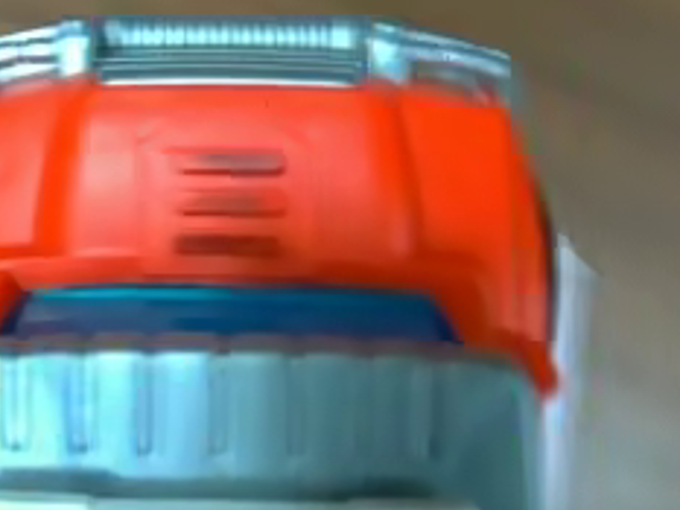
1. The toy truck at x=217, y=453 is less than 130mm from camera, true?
Yes
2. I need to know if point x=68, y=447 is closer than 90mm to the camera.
Yes
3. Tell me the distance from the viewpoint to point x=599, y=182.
399mm
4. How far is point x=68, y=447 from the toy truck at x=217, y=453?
10mm
